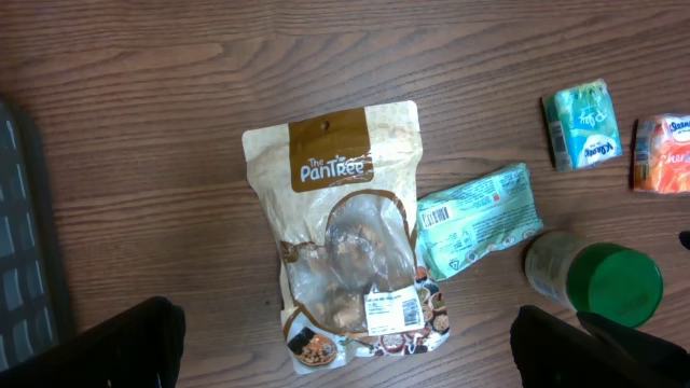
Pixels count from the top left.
Prompt: longest dimension the packet at x=478, y=217
Use mm.
Response: 107 mm

Prompt: Any idea how wide the packet at x=478, y=217 is, in mm?
Response: 65 mm

Prompt: Tell me how far it is between the snack pouch at x=331, y=163 and the packet at x=478, y=217. Use mm.
Response: 145 mm

